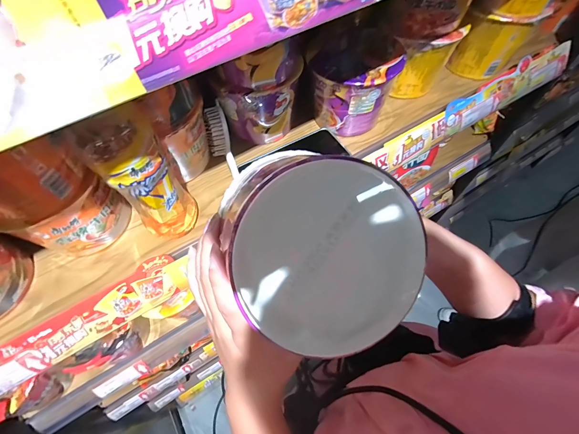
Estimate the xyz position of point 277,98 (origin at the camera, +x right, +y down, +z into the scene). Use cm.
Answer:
(-1.6, -15.7, 38.9)

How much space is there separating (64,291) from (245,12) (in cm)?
37.4

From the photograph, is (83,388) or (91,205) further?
(83,388)

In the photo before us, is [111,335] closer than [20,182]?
No

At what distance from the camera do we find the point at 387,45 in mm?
410

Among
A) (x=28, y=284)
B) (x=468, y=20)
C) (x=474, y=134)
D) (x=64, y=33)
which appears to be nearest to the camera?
(x=64, y=33)

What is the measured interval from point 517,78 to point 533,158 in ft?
3.61

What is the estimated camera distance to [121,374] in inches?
22.08

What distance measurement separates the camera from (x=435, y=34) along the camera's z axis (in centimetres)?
41.1

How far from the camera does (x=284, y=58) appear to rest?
346mm

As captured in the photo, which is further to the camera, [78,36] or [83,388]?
[83,388]

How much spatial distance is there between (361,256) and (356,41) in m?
0.37

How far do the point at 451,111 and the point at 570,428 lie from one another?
43.6 cm

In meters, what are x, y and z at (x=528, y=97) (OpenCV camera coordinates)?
(0.580, -0.290, 0.709)

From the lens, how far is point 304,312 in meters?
0.17

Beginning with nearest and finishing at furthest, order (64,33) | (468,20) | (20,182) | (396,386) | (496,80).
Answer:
(64,33) → (20,182) → (396,386) → (468,20) → (496,80)

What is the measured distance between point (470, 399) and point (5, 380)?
0.48 meters

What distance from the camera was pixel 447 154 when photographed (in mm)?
781

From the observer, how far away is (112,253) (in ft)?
1.25

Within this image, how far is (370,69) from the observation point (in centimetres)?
38.5

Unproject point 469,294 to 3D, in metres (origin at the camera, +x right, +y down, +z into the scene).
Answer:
(0.178, 0.076, 0.289)

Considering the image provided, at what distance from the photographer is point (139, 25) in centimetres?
15.5

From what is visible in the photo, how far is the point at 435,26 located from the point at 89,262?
557 mm
